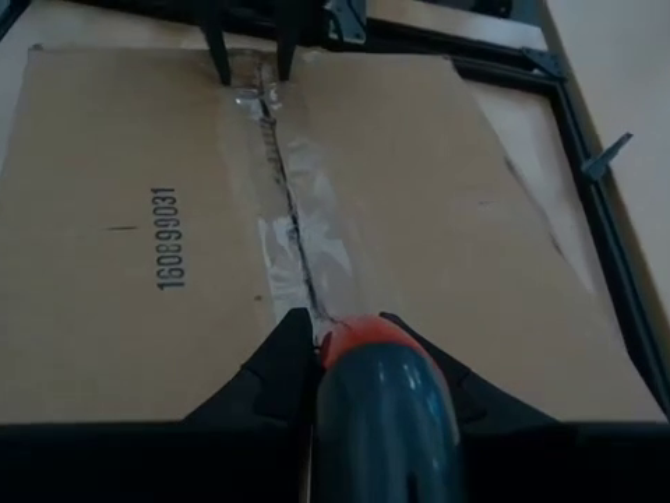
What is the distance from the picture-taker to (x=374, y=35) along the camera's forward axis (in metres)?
0.67

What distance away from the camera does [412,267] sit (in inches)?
10.15

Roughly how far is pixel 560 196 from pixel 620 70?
0.35 meters

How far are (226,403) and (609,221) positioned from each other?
0.59m

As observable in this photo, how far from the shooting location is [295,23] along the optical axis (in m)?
0.33

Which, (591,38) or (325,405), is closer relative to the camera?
(325,405)

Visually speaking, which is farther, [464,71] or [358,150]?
[464,71]

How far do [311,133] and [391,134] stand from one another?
0.188 ft

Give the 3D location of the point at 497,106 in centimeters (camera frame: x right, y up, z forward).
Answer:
(22.3, 19.9, 64.5)

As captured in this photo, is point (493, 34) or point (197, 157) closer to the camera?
point (197, 157)

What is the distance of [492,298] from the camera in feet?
0.84

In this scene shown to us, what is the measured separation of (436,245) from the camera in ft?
0.89

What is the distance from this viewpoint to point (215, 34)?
0.32 metres

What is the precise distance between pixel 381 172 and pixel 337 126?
0.05m

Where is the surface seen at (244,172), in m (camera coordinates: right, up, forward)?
(-0.056, 0.049, 0.278)

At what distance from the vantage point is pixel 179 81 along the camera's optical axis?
1.065ft

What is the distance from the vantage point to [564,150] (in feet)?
2.05

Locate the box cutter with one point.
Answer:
(383, 407)
